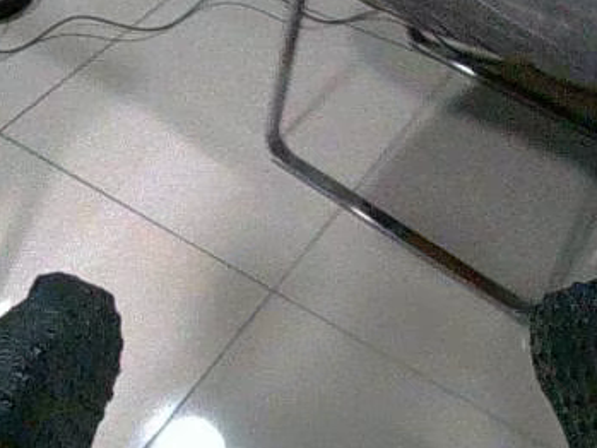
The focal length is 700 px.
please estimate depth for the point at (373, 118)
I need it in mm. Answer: It's 1138 mm away.
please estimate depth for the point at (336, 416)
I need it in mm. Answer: It's 843 mm away.
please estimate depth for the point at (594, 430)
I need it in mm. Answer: It's 89 mm away.
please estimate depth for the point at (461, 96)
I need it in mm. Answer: It's 1158 mm away.
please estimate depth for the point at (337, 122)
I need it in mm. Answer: It's 1137 mm away.
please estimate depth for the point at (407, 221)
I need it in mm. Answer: It's 1012 mm away.
